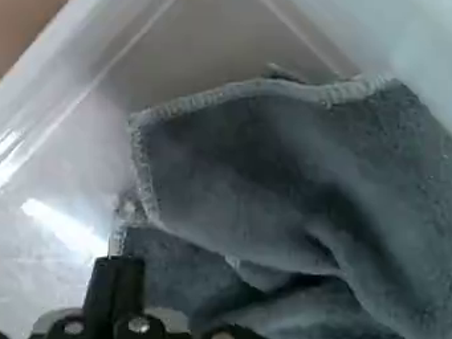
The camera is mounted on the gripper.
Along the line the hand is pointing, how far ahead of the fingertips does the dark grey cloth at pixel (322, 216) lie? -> Around 2.5 cm to go.
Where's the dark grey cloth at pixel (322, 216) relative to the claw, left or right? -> Going by the photo, right.
